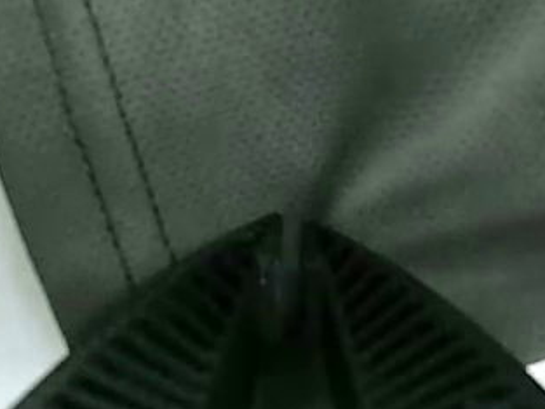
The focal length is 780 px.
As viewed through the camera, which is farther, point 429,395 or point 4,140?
point 4,140

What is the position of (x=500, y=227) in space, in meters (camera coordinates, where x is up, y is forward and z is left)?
(-0.004, 0.117, -0.034)

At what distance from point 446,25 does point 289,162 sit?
0.030 meters

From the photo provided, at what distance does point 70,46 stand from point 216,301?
0.041m

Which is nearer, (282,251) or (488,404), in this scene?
(488,404)

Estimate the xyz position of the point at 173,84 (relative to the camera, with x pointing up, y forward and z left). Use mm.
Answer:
(17, 112, 14)

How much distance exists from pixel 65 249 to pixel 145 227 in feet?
0.041

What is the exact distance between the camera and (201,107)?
0.371 feet

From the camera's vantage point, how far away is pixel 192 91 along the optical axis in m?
0.112

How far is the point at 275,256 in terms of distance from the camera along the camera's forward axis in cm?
11.5

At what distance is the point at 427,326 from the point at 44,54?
0.064 m

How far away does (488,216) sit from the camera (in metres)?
0.116

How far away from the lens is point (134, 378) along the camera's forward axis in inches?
3.76

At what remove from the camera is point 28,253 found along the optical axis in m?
0.123

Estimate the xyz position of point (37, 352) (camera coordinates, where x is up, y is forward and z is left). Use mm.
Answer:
(-23, 133, 37)

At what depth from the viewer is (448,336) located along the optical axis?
97 millimetres

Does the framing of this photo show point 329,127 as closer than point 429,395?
No

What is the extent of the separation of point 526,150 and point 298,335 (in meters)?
0.044

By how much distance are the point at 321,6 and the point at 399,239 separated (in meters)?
0.037

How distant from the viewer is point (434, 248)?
0.119 meters

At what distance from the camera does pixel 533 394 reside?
88 millimetres
